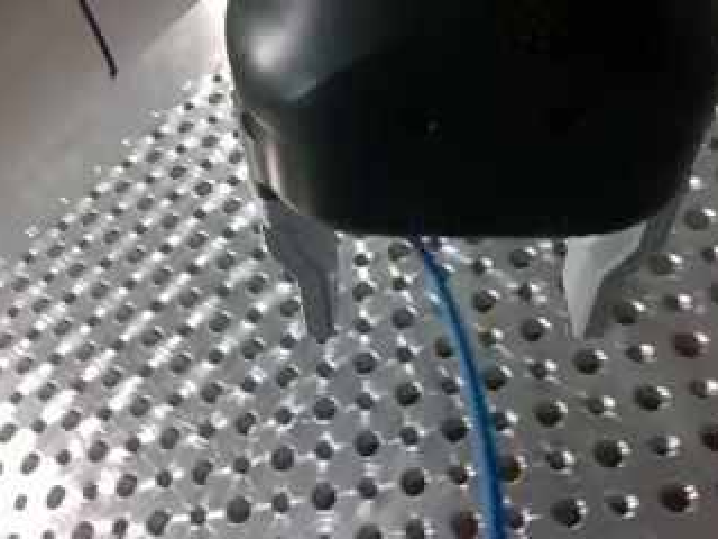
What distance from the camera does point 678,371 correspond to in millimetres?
191

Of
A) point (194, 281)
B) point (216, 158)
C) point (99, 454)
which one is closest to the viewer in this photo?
point (99, 454)

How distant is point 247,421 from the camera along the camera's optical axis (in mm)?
233

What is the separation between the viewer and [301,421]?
0.225m

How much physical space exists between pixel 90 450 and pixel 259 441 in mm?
66

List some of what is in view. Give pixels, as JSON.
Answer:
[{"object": "blue cable", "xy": [465, 371]}]

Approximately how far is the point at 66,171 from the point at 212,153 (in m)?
0.081

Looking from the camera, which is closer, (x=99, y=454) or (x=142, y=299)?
(x=99, y=454)

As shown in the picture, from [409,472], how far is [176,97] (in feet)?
0.754

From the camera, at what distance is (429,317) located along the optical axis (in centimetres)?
22.9

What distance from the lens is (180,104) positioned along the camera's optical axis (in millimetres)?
342

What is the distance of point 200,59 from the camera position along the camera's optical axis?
357mm

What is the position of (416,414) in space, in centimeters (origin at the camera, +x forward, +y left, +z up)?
(21.2, -1.8, -4.5)

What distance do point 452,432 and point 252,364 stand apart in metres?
0.078

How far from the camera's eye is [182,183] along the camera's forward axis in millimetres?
310

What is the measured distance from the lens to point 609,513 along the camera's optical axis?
0.177 meters

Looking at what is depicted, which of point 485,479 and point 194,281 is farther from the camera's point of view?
point 194,281

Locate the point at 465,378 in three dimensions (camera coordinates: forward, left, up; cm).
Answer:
(20.9, -3.3, -3.4)
